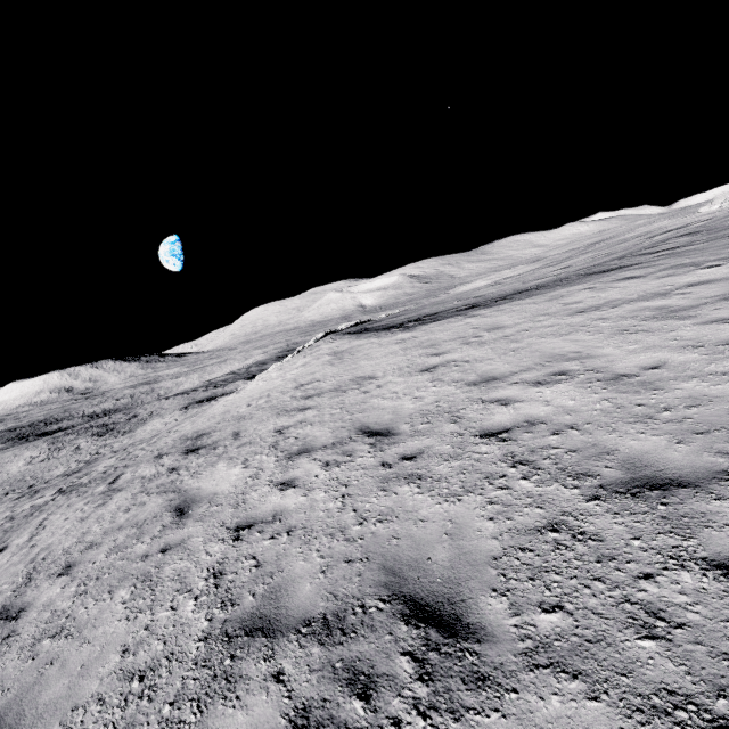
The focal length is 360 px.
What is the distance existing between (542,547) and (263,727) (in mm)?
2615

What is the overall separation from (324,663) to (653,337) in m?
7.47

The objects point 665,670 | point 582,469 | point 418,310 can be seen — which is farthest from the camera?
point 418,310

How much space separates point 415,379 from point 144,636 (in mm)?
6917

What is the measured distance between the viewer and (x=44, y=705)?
3.54 metres

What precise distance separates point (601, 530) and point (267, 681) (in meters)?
3.12

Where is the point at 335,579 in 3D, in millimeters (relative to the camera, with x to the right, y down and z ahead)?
(-303, 2242, 3807)

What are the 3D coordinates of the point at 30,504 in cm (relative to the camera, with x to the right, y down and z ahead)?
(-1628, 679, 1775)

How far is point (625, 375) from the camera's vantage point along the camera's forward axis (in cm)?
587

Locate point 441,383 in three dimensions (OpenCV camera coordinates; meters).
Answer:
(1.76, 0.43, 8.34)

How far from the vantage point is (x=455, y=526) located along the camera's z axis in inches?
156

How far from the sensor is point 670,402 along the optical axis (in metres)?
4.77

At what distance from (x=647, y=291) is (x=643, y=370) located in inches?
191

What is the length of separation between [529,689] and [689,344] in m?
6.28

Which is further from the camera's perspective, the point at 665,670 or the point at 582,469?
the point at 582,469

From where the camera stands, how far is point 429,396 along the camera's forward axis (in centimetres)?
788

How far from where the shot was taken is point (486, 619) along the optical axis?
2838 millimetres

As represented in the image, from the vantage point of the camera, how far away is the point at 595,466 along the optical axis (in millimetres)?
4094

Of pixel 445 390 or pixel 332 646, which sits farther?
pixel 445 390

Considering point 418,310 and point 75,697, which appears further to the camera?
point 418,310

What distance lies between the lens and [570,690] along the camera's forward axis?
2.22 metres

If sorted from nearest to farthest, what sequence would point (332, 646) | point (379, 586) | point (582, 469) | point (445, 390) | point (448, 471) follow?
point (332, 646), point (379, 586), point (582, 469), point (448, 471), point (445, 390)

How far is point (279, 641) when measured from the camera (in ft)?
10.7
